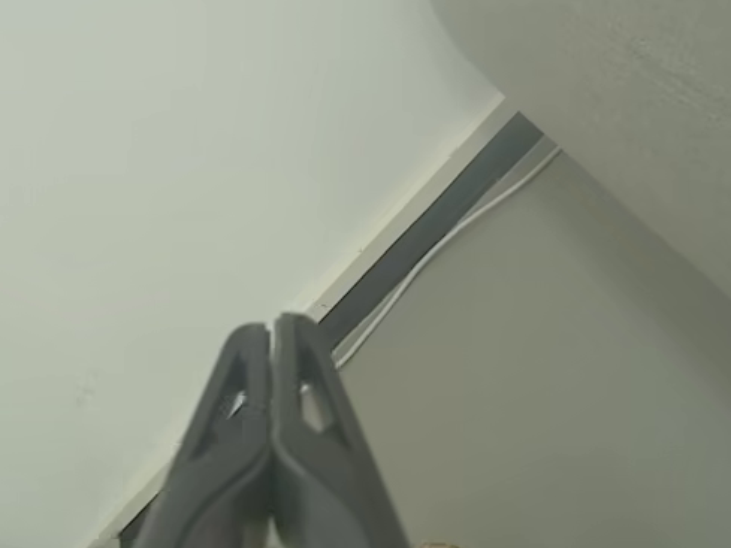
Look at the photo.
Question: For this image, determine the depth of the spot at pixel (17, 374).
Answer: 30.7 in

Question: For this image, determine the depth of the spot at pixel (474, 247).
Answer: 31.3 in

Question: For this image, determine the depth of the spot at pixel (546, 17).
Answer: 12.7 in

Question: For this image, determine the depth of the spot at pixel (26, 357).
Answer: 30.3 in

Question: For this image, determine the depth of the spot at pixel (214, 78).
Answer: 25.8 in

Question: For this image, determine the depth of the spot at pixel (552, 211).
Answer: 29.1 in

